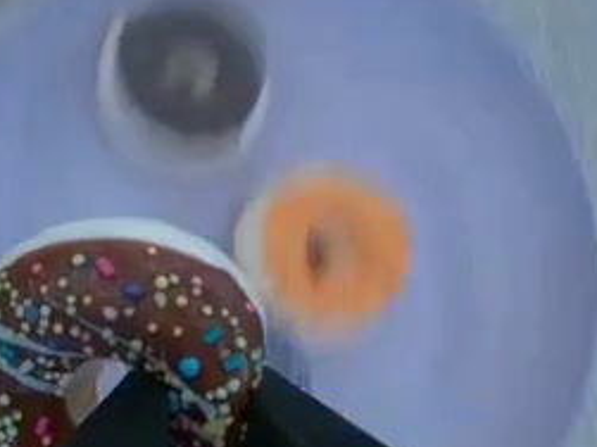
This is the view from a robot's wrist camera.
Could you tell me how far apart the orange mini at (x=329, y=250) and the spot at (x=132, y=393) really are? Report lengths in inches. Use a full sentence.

The distance of the orange mini at (x=329, y=250) from the spot at (x=132, y=393) is about 5 inches.

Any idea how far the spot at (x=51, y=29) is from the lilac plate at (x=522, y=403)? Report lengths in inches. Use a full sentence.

Measured point to point, the spot at (x=51, y=29) and the lilac plate at (x=522, y=403) are 7 inches apart.

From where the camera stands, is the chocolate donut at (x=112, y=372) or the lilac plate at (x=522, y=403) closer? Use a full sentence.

For the chocolate donut at (x=112, y=372) versus the lilac plate at (x=522, y=403), closer to the camera is the chocolate donut.

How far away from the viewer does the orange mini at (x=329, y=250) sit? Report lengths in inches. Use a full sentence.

The orange mini at (x=329, y=250) appears at a camera distance of 9 inches.

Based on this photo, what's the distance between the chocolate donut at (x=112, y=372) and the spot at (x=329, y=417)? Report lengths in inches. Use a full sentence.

The real-world distance between the chocolate donut at (x=112, y=372) and the spot at (x=329, y=417) is approximately 1 inch.

